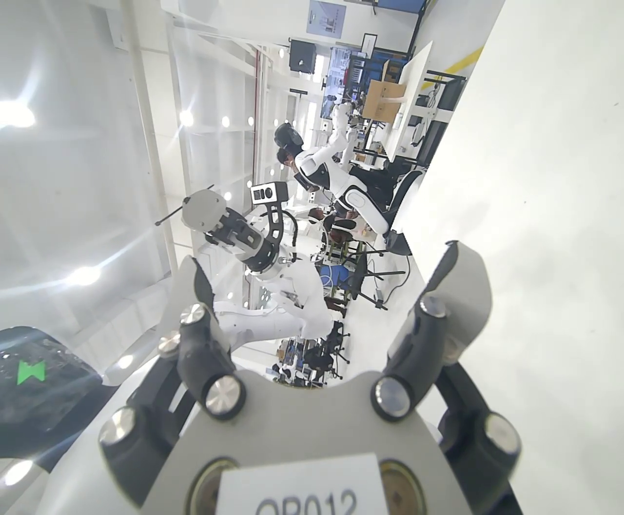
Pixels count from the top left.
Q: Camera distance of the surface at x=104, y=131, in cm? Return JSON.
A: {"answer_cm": 264.7}
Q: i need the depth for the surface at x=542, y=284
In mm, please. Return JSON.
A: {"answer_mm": 202}
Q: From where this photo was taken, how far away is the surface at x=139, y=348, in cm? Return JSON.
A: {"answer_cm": 397.1}
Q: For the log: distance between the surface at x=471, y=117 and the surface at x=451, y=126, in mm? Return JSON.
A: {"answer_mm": 73}
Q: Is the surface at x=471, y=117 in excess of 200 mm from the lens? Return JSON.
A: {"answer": true}
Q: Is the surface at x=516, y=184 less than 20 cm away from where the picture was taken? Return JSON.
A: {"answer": false}
